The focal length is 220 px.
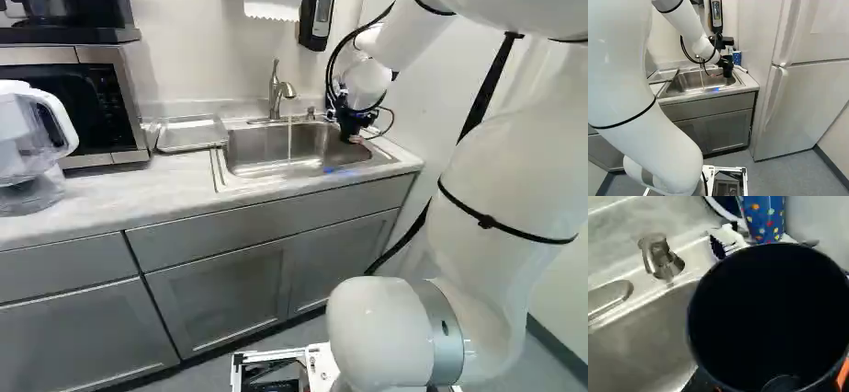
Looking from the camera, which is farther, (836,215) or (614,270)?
(614,270)

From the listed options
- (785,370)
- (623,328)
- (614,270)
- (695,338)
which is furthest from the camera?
(614,270)

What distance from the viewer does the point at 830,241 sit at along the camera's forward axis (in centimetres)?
31.3

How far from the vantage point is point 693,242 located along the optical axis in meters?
0.461

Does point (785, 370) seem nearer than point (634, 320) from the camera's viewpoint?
Yes

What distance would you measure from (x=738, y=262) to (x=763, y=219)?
25.8 centimetres

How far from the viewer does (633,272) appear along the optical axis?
0.443m

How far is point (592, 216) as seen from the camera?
1.381 ft

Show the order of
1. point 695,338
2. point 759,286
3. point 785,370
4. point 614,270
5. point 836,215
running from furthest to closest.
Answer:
point 614,270 > point 836,215 > point 785,370 > point 759,286 > point 695,338

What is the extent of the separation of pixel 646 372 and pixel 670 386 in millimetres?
59

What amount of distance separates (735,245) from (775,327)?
0.711ft

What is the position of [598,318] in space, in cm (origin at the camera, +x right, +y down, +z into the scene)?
(-17.4, 4.0, 39.0)

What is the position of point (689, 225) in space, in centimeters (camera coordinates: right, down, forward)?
(-5.2, -13.2, 47.9)

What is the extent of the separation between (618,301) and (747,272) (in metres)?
0.316

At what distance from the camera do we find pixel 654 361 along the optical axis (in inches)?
17.62

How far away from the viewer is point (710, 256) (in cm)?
42.2

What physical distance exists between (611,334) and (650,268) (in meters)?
0.139

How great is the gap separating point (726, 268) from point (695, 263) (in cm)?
29.6

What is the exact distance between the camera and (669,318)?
0.415 meters

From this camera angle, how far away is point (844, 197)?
10.14 inches

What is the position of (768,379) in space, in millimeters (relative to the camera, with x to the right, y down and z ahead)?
(45, 79, 195)

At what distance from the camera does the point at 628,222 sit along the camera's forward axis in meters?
0.442

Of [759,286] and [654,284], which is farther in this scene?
[654,284]
